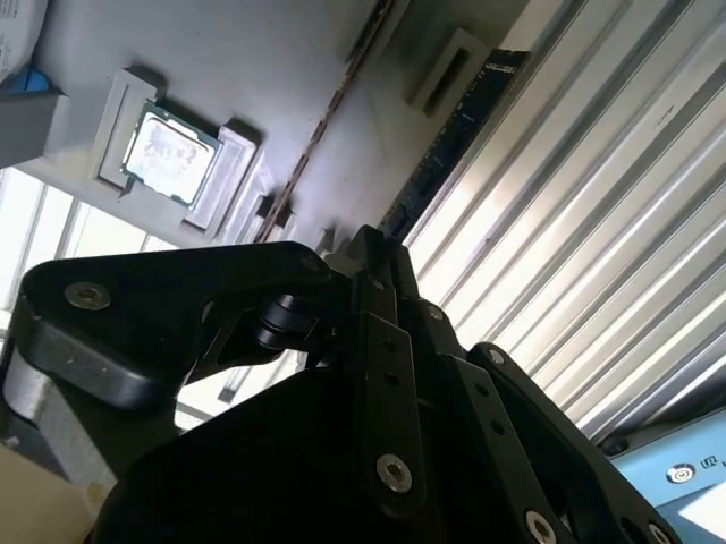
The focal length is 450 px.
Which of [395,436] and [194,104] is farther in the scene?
[194,104]

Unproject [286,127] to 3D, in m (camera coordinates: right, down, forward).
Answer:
(-0.035, -0.066, 0.207)

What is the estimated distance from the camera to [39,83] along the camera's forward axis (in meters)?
0.192

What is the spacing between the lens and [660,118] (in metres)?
0.216

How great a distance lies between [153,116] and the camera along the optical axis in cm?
19.5

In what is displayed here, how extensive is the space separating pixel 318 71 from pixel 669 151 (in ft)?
0.584

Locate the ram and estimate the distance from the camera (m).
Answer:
(454, 136), 0.144 m

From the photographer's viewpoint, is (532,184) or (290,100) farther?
(532,184)

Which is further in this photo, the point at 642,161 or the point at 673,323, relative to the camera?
the point at 673,323

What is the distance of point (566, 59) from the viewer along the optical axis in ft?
0.668

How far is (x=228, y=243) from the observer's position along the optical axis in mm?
234

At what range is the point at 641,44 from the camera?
0.201 m

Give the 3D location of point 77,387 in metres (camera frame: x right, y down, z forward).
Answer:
(-0.042, 0.017, 0.066)

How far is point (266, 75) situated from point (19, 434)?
0.554 ft

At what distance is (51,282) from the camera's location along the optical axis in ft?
0.232

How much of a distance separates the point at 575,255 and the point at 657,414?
146 millimetres

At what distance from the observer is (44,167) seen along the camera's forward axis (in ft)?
0.701

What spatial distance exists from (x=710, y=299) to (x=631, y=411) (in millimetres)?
92
